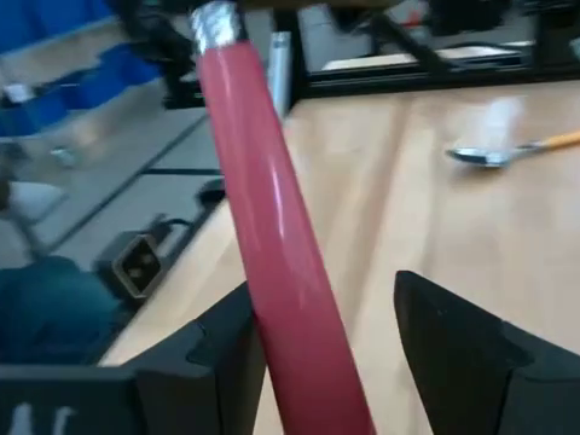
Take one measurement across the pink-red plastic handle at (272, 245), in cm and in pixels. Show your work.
True span ≈ 1.7 cm
Edge pixels: (242, 254), (313, 235)
Span in the image = √((313 - 242)² + (254 - 235)²) = 73 px
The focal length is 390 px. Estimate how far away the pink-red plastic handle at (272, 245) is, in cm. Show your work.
Distance = focal length · true span / span in the image = 390 · 1.7 / 73 = 9.1 cm
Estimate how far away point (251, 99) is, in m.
0.099
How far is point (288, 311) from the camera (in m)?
0.086
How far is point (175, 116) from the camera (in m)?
3.202
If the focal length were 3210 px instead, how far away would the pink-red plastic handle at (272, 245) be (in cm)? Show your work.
Distance = focal length · true span / span in the image = 3210 · 1.7 / 73 = 74.8 cm
